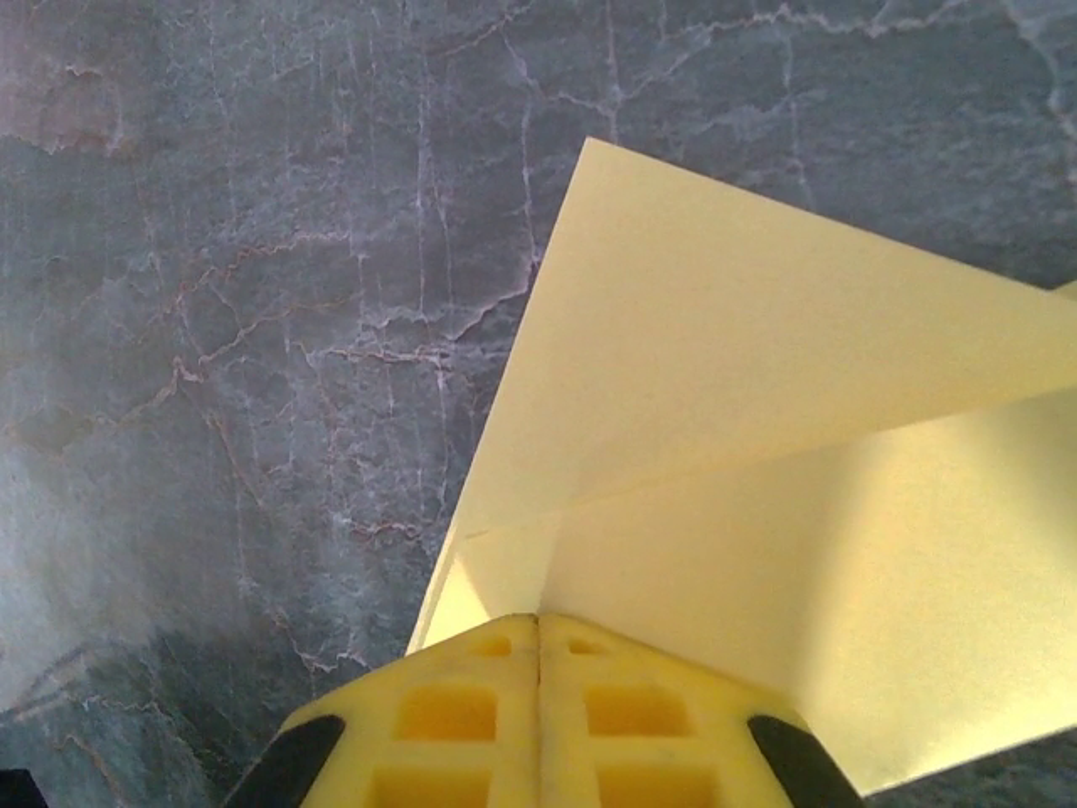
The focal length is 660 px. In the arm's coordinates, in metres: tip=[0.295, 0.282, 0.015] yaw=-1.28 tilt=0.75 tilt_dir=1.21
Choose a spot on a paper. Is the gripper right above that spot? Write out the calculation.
Paper: pixel (776, 453)
Where the gripper would land: (548, 645)
Offset right in the image ≈ 0.033 m
Offset up in the image ≈ 0.030 m
Image right, in the arm's axes = (cos(yaw), sin(yaw)) = (cos(-1.28), sin(-1.28)) = (0.287, -0.958)
Image up, in the arm's axes = (-sin(yaw), cos(yaw)) = (0.958, 0.287)
Move = offset right * image right + offset up * image up = 0.033 * (0.287, -0.958) + 0.030 * (0.958, 0.287) = (0.038, -0.023) m
Target = tip + move = (0.295, 0.282) + (0.038, -0.023) = (0.333, 0.259) m
Distance to move = sqrt(0.038^2 + (-0.023)^2) = 0.044 m
Lined up (within 0.02 m)? 0.044 >= 0.02, so no
